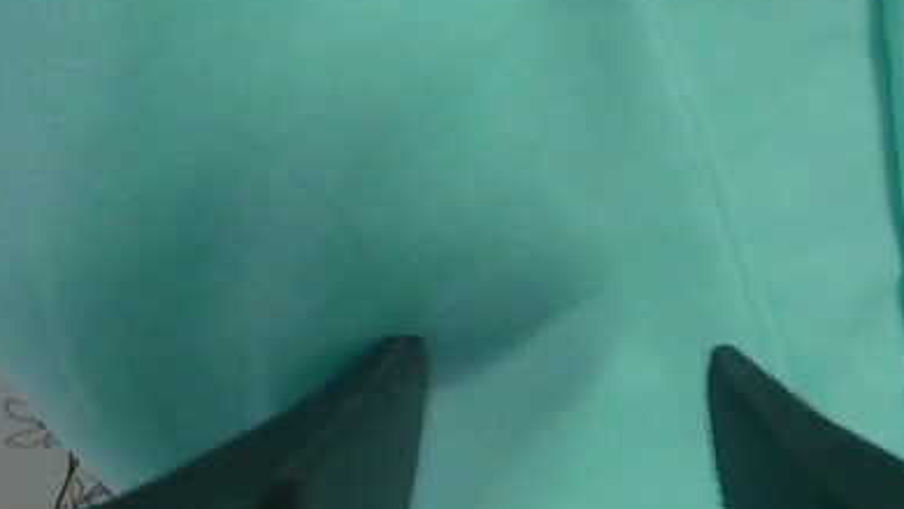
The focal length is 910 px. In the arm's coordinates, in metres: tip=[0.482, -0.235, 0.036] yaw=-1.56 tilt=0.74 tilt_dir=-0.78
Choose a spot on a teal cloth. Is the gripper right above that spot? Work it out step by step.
Teal cloth: pixel (582, 36)
Where the gripper would land: (507, 322)
Gap right in the picture: about 0.016 m
Gap up in the picture: about 0.049 m
Picture right, in the arm's axes = (cos(yaw), sin(yaw)) = (cos(-1.56), sin(-1.56)) = (0.011, -1.000)
Picture up, in the arm's axes = (-sin(yaw), cos(yaw)) = (1.000, 0.011)
Move = gap right * picture right + gap up * picture up = 0.016 * (0.011, -1.000) + 0.049 * (1.000, 0.011) = (0.049, -0.015) m
Goal = tip + move = (0.482, -0.235) + (0.049, -0.015) = (0.531, -0.250) m
Distance to move = sqrt(0.049^2 + (-0.015)^2) = 0.051 m
Lined up (within 0.02 m)? 0.051 >= 0.02, so no
